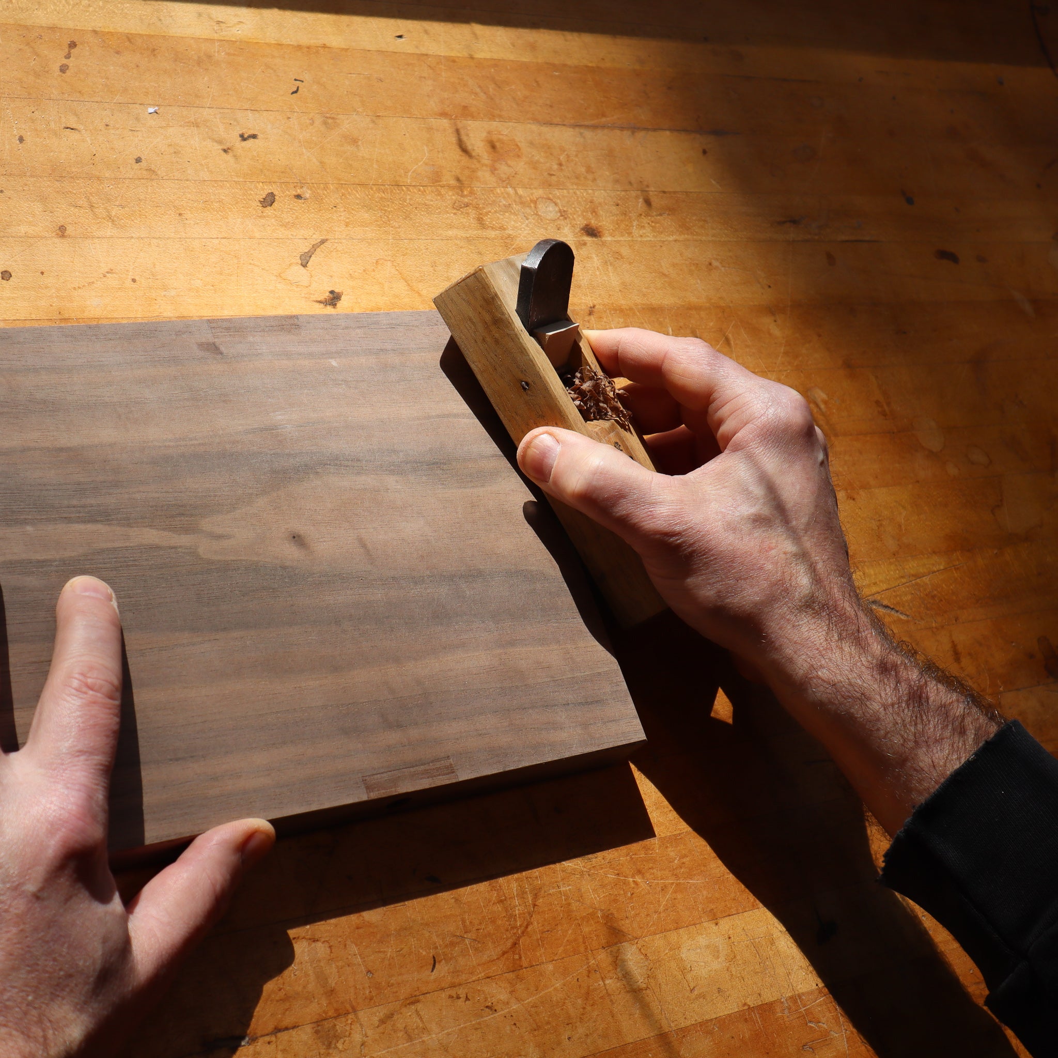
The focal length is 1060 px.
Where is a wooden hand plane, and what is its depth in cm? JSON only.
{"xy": [551, 391], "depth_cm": 37.7}
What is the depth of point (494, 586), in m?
0.373
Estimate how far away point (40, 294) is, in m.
0.403
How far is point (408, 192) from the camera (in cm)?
47.2
